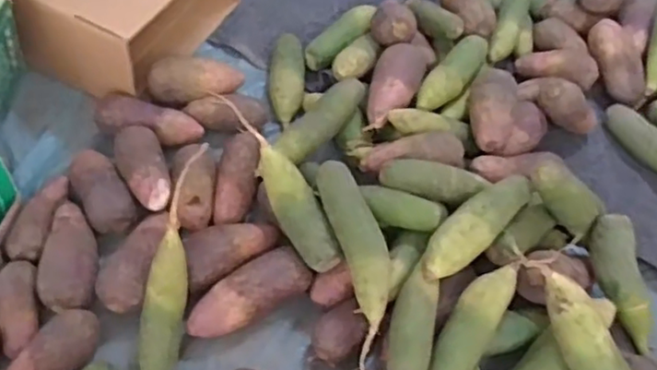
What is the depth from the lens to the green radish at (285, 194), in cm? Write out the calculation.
Edge pixels: (230, 101), (315, 272)
Real span across the line of sight ≈ 26.4 cm
Span in pixels = √((315 − 230)² + (272 − 101)²) = 191 px
Focal length ≈ 640 px
Distance from the camera = focal length × real span / span in pixels = 640 × 26.4 / 191 = 88.5 cm
